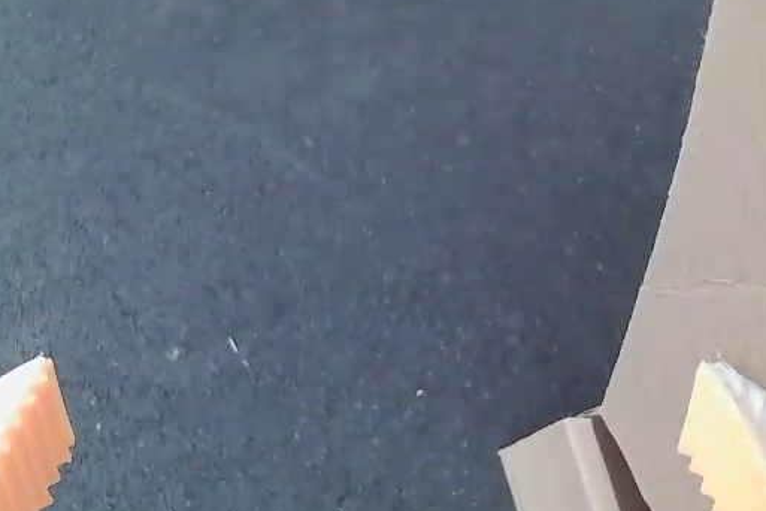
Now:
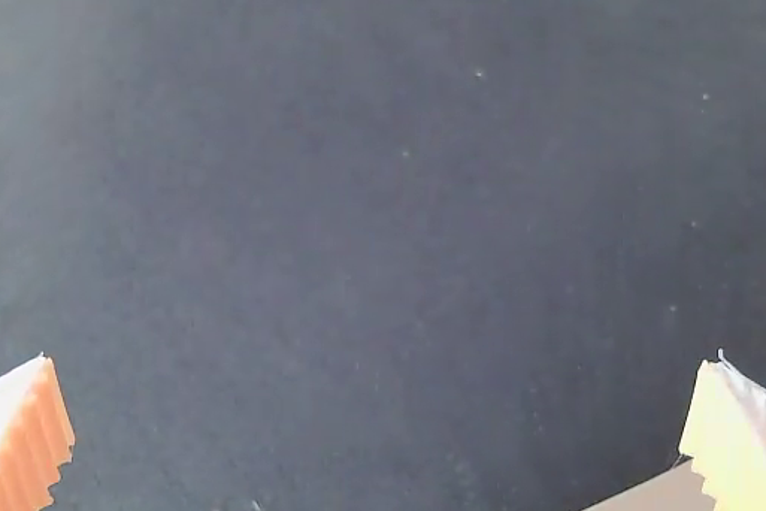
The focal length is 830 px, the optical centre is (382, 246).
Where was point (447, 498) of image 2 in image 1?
[491, 350]
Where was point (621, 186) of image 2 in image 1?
[687, 24]
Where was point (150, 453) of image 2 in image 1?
[86, 262]
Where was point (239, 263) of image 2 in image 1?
[229, 31]
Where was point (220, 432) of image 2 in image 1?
[187, 239]
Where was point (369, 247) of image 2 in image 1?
[398, 32]
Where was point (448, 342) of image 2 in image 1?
[496, 156]
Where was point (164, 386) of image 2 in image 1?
[115, 174]
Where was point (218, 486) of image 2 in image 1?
[181, 312]
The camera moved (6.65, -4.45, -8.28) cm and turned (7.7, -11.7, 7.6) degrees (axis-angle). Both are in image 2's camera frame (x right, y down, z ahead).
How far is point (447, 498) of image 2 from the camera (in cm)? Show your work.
In image 1: (491, 350)
Lens distortion: too large to triangulate
Depth ≈ 32.6 cm
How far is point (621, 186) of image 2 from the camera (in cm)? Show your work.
In image 1: (687, 24)
Lens distortion: too large to triangulate
Depth ≈ 37.7 cm
